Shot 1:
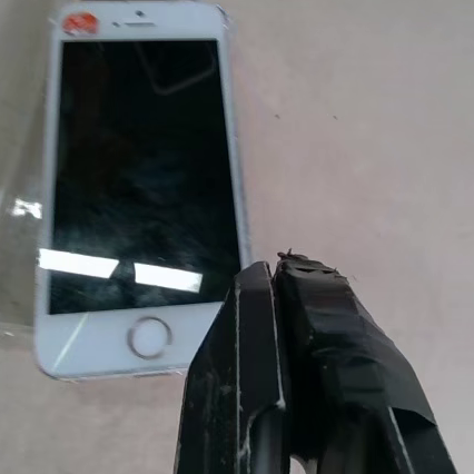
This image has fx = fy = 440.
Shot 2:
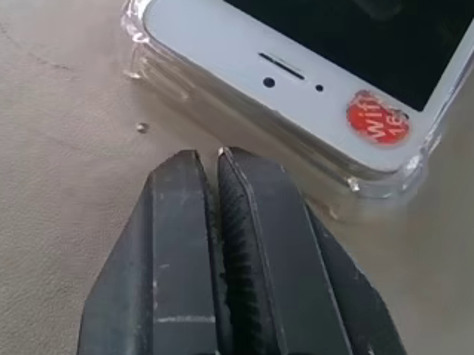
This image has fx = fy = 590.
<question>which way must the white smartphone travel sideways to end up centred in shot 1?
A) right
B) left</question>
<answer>A</answer>
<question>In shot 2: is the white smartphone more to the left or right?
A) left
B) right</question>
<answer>B</answer>
